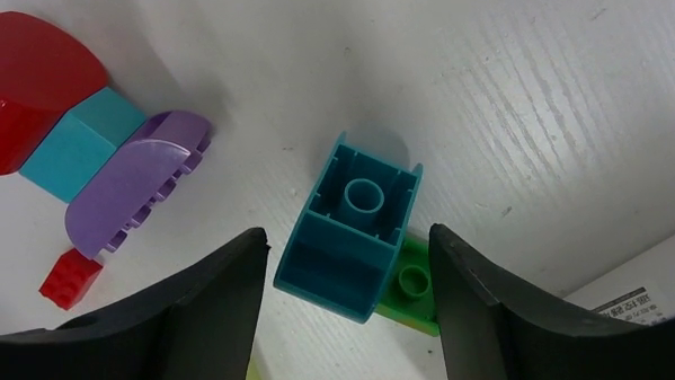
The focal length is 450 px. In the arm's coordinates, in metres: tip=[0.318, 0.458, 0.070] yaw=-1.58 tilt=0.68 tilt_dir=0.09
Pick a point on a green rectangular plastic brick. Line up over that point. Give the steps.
Green rectangular plastic brick: pixel (407, 303)
Going straight down, the gripper lands at: (347, 235)
Gap right in the image ≈ 0.020 m
Gap up in the image ≈ -0.029 m
Image right, in the arm's axes = (cos(yaw), sin(yaw)) = (cos(-1.58), sin(-1.58)) = (-0.009, -1.000)
Image up, in the arm's axes = (-sin(yaw), cos(yaw)) = (1.000, -0.009)
Move = gap right × image right + gap up × image up = 0.020 × (-0.009, -1.000) + (-0.029) × (1.000, -0.009) = (-0.029, -0.020) m
Goal = tip + move = (0.318, 0.458) + (-0.029, -0.020) = (0.289, 0.438) m
Distance to move = √((-0.029)² + (-0.020)²) = 0.035 m
Lined up already (within 0.02 m)? 0.035 ≥ 0.02, so no
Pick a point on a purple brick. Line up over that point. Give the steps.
Purple brick: pixel (166, 147)
Going straight down, the gripper lands at: (347, 235)
Gap right in the image ≈ -0.064 m
Gap up in the image ≈ 0.028 m
Image right, in the arm's axes = (cos(yaw), sin(yaw)) = (cos(-1.58), sin(-1.58)) = (-0.009, -1.000)
Image up, in the arm's axes = (-sin(yaw), cos(yaw)) = (1.000, -0.009)
Move = gap right × image right + gap up × image up = -0.064 × (-0.009, -1.000) + 0.028 × (1.000, -0.009) = (0.029, 0.064) m
Goal = tip + move = (0.318, 0.458) + (0.029, 0.064) = (0.347, 0.522) m
Distance to move = √(0.029² + 0.064²) = 0.070 m
Lined up already (within 0.02 m)? 0.070 ≥ 0.02, so no
